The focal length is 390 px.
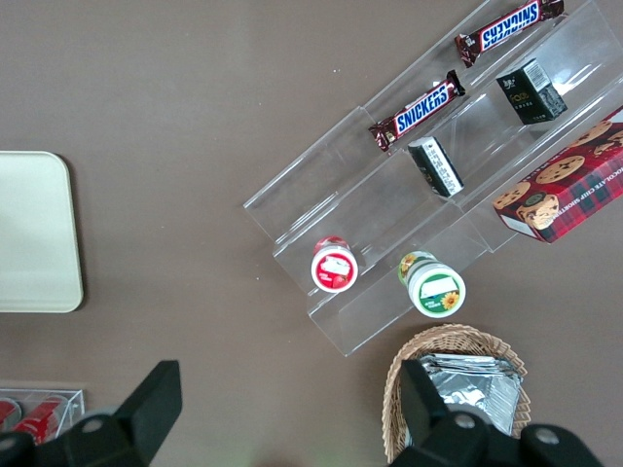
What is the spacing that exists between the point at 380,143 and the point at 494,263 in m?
0.283

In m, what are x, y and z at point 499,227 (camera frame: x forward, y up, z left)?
(0.508, 0.005, -0.239)

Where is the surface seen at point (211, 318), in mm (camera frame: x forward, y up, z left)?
(633, -144, 173)

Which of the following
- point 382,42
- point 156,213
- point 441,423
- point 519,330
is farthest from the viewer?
point 519,330

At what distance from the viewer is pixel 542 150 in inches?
18.12

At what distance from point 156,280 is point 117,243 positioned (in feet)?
0.270

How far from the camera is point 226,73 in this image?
0.559 meters

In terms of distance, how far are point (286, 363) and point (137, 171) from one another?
1.270ft

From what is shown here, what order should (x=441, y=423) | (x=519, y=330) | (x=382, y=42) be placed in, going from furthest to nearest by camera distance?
(x=519, y=330)
(x=382, y=42)
(x=441, y=423)

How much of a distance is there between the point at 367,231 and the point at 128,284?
15.42 inches

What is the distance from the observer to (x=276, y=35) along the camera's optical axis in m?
0.550

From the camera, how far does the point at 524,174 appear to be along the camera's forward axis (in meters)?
0.507

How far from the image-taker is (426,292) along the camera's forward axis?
0.369 m

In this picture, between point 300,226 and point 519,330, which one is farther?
point 519,330

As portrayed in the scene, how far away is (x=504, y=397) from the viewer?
0.575 metres

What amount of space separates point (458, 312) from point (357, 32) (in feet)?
1.505

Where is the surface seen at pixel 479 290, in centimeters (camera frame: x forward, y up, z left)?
(62.6, -9.7, -26.2)

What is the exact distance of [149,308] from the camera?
0.630m

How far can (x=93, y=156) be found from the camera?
0.581 meters

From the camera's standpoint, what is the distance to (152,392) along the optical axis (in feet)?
0.382

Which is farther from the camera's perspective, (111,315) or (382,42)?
(111,315)

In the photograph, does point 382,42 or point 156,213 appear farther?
point 156,213

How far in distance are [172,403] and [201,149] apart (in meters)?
0.497
